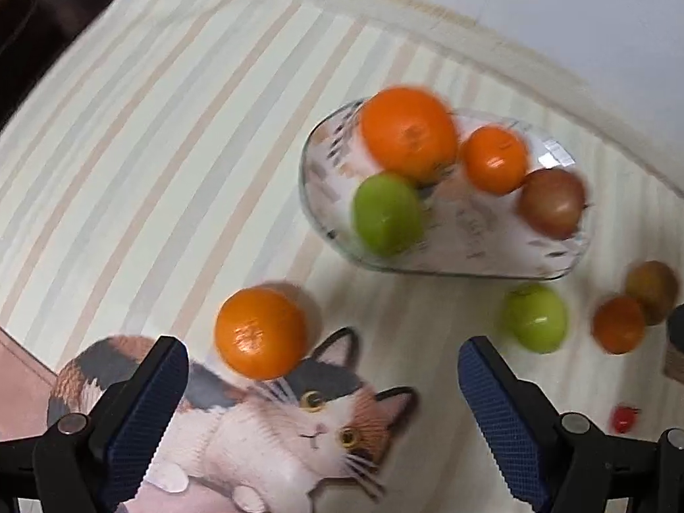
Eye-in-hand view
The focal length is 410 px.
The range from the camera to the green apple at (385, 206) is 280 mm.
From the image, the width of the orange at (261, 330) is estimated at 61 mm.
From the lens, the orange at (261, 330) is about 252 mm away.
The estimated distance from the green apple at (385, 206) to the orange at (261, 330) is 120 mm.
